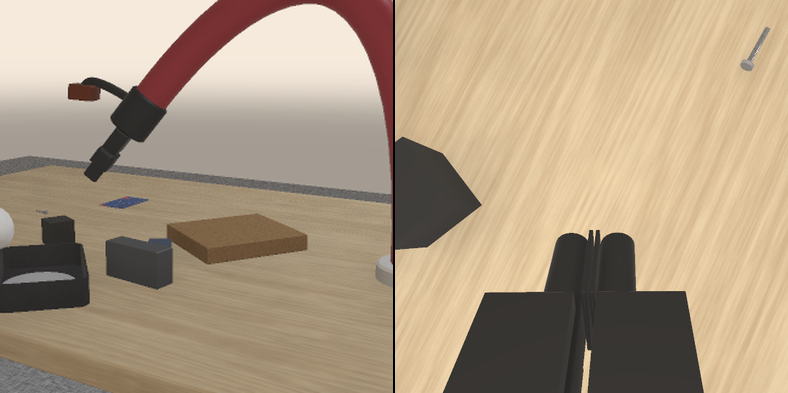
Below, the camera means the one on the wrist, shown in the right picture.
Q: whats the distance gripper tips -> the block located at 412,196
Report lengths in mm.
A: approximately 99 mm
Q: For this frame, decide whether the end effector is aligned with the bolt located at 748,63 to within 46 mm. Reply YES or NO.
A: NO
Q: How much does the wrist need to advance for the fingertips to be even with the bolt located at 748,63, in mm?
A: approximately 119 mm
